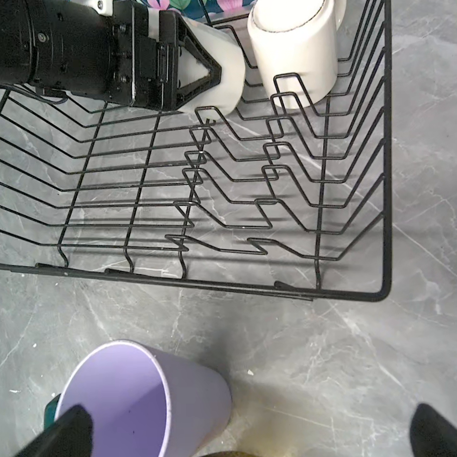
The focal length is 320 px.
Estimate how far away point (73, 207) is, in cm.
46.3
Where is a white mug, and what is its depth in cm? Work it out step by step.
Pixel: (293, 35)
Endpoints: (249, 36), (337, 47)
Apparent size = √((337 - 249)² + (47 - 36)²) = 89 px
Physical size ≈ 8.5 cm
Distance from the camera = focal length · physical size / apparent size = 320 · 8.5 / 89 = 30.6 cm
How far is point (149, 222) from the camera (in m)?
0.406
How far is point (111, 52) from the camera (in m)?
0.236
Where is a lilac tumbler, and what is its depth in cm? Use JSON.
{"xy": [134, 421], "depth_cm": 26.5}
